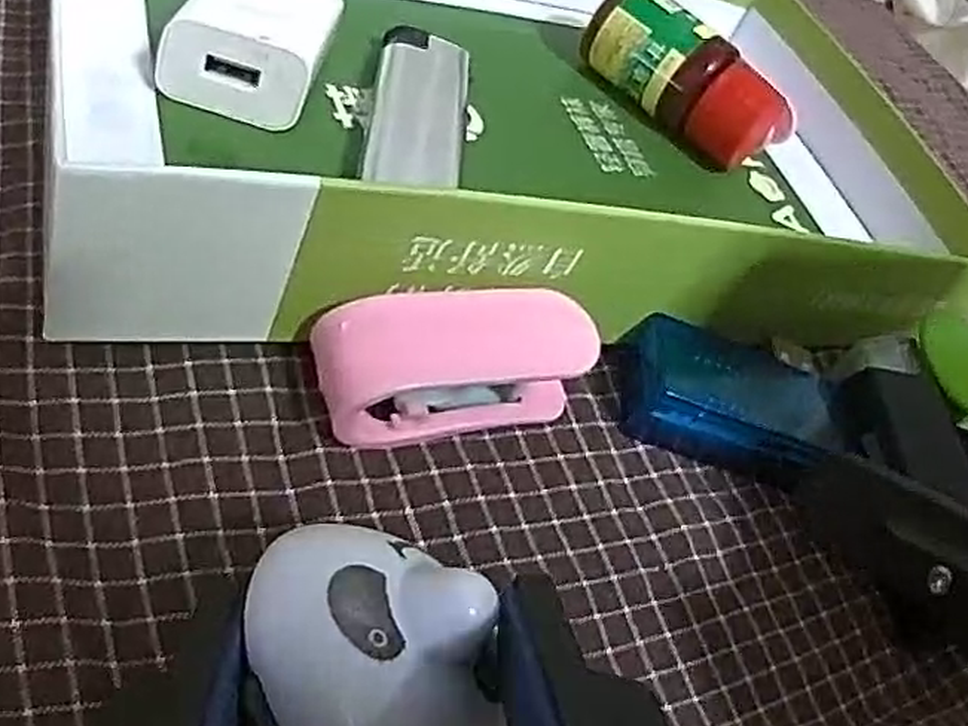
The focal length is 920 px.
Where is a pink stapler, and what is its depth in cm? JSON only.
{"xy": [449, 363], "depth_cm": 14.3}
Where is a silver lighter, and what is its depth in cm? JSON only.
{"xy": [415, 103], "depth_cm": 19.9}
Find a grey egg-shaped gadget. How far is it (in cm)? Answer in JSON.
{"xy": [375, 668], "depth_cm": 10.5}
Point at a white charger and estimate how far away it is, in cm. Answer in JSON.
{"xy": [249, 46], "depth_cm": 17.9}
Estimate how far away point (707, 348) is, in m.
0.176
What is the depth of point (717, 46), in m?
0.227
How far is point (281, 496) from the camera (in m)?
0.141
